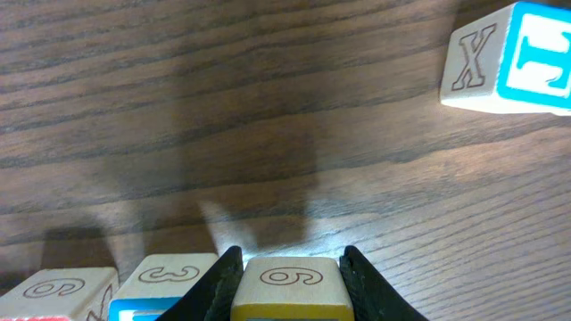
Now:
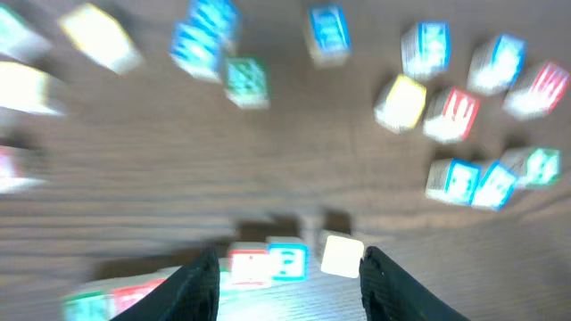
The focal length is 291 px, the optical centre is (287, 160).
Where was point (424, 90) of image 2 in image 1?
out of view
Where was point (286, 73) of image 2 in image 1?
out of view
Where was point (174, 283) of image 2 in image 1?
on the gripper
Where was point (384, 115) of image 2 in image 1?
out of view
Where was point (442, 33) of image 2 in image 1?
out of view
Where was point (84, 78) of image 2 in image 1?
out of view
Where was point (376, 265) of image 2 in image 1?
on the gripper
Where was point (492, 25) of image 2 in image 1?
out of view
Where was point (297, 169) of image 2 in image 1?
[112, 87]
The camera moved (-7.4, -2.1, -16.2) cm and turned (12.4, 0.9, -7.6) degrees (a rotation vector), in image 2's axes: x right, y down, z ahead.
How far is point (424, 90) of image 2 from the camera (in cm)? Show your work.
In image 1: out of view, so can't triangulate
Depth by eye ≈ 29.4 cm
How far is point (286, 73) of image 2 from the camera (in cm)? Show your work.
In image 1: out of view, so can't triangulate
Depth by eye ≈ 27.8 cm
